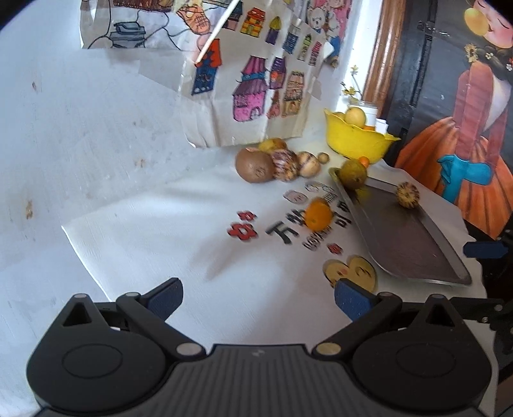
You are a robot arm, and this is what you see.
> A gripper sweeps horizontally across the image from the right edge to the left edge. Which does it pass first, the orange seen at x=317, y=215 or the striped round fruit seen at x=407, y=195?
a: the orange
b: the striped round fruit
b
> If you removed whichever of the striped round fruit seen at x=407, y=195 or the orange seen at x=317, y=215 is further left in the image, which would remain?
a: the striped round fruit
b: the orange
a
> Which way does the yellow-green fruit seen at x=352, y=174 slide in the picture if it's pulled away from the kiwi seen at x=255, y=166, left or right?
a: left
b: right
b
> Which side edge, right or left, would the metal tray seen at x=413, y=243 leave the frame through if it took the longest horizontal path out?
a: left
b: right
a
